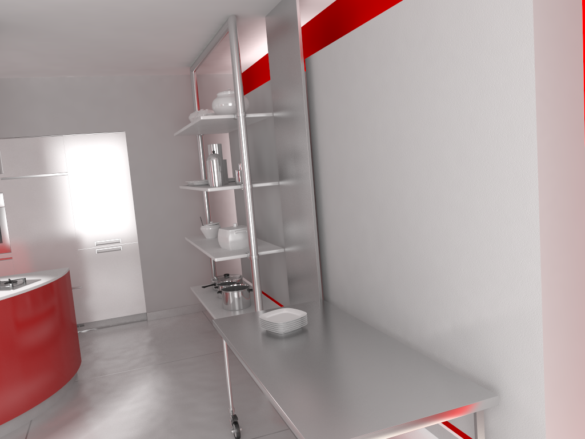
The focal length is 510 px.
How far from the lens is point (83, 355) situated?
15.0 ft

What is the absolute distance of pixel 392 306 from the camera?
2514 millimetres

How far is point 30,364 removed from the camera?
11.0 ft

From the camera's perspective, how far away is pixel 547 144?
5.19 feet

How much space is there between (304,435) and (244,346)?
2.99 ft

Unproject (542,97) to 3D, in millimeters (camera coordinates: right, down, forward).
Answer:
(771, -376, 1562)

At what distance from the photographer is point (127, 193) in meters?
5.33

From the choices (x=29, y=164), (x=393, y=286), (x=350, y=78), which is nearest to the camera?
(x=393, y=286)

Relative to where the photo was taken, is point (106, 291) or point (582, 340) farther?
point (106, 291)

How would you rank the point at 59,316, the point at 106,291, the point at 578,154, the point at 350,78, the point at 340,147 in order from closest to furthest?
1. the point at 578,154
2. the point at 350,78
3. the point at 340,147
4. the point at 59,316
5. the point at 106,291

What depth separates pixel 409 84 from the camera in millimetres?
2160

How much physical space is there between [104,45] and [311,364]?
10.2 ft

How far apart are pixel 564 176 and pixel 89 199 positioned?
4651mm

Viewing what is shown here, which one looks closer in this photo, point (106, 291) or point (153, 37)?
point (153, 37)

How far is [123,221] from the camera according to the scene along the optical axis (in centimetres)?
534

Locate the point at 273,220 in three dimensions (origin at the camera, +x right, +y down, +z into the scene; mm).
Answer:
(-158, 12, 4181)

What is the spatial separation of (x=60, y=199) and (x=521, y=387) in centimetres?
466

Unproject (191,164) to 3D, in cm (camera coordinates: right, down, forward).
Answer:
(-110, -60, 554)

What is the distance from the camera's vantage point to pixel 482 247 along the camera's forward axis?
185 centimetres

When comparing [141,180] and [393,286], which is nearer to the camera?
[393,286]

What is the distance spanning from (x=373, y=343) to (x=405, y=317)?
0.20 m

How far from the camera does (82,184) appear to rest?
5175mm

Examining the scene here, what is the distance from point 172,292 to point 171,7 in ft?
10.6
